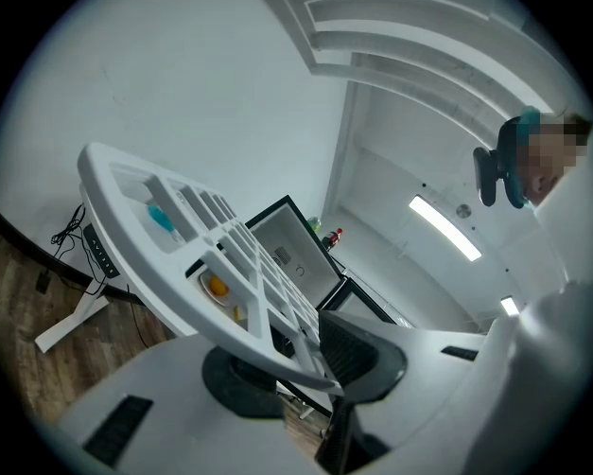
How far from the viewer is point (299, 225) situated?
20.73 inches

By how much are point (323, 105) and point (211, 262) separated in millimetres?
1555

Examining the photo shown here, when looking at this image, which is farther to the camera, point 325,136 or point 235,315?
point 325,136

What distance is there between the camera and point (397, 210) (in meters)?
2.11

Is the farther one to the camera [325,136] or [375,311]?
[325,136]

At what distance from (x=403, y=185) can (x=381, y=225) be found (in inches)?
36.41

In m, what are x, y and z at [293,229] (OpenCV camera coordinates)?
(-0.011, -0.032, 0.558)

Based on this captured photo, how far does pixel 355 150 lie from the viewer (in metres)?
1.97

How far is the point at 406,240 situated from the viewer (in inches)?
89.34

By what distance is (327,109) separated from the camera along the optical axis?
107.5 cm

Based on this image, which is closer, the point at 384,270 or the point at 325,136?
the point at 325,136

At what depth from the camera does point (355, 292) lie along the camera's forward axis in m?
0.50

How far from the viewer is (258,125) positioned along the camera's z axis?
29.00 inches

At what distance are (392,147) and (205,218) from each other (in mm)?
2400

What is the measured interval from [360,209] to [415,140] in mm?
1592

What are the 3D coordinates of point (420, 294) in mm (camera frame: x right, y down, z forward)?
(2346, 1088, 2099)

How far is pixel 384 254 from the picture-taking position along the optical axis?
251.3 centimetres

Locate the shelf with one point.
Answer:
(183, 245)
